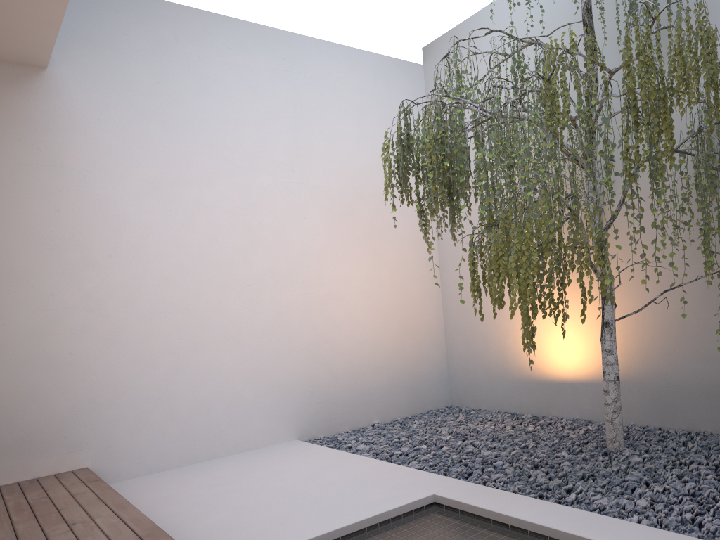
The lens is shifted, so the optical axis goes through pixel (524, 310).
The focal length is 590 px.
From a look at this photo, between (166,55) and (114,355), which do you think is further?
(166,55)

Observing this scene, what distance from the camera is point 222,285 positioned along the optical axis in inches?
167

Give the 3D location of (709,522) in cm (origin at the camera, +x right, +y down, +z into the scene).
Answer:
(73, 83, 231)

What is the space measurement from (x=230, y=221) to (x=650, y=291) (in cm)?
306

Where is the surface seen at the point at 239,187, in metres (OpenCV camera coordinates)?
(-2.13, -0.90, 4.36)

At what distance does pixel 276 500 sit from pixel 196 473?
112 cm

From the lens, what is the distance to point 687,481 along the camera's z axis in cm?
284

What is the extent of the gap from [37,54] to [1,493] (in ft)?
8.16

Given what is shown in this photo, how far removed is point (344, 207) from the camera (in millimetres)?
4933

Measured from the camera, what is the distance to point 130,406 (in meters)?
3.83

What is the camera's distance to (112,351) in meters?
3.78

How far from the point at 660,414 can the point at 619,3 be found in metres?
2.61

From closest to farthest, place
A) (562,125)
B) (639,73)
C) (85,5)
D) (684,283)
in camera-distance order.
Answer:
(639,73), (562,125), (684,283), (85,5)

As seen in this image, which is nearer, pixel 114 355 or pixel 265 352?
pixel 114 355

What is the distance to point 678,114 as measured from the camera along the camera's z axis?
369 cm

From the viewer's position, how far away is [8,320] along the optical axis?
11.3 ft

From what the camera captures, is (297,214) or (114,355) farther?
(297,214)

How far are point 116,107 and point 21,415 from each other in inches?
78.1

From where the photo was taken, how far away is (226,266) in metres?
4.27

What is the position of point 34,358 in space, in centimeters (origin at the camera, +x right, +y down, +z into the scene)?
(-292, 29, 351)

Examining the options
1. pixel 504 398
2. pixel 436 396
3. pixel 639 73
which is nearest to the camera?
pixel 639 73

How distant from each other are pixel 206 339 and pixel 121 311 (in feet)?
1.78

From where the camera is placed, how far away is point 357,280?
4988mm
